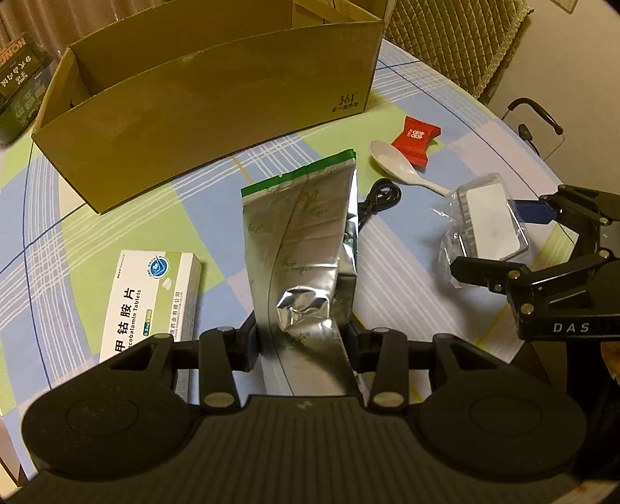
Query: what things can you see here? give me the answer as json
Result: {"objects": ["cardboard box", "foil bag", "medicine box", "spoon", "small red packet", "black cable", "white item in clear plastic wrap", "checked tablecloth", "black grippers", "woven chair back"]}
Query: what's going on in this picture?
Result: two black grippers are working over a table with a checked cloth, one at a shiny pouch and the other holding something white in clear plastic, with boxes and a few small items around them.
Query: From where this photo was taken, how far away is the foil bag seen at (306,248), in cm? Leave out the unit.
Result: 12.8
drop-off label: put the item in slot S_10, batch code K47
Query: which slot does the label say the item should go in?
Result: the label says it should go in slot S_10.
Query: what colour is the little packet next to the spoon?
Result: bright red
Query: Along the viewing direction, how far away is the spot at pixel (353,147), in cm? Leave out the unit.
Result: 29.3
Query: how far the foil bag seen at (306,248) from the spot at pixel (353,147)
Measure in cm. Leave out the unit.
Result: 20.3
